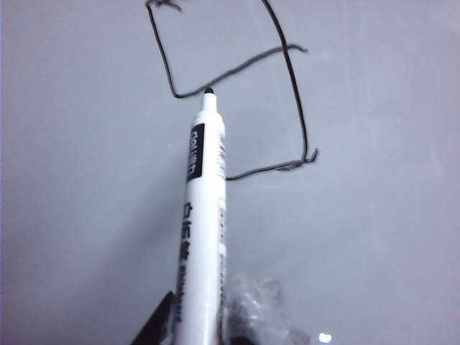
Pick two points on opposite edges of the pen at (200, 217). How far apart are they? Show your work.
Physical span ≈ 1.4 cm
Endpoints: (183, 216), (224, 220)
Apparent span = √((224 − 183)² + (220 − 216)²) = 41 px
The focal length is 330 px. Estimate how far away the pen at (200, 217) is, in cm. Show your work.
Distance from the camera = focal length × physical span ÷ apparent span = 330 × 1.4 ÷ 41 = 11.3 cm
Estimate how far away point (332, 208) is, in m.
0.232
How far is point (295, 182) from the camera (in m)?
0.229
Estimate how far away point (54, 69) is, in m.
0.232
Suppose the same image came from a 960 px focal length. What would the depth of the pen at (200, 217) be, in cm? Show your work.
Distance from the camera = focal length × physical span ÷ apparent span = 960 × 1.4 ÷ 41 = 32.8 cm
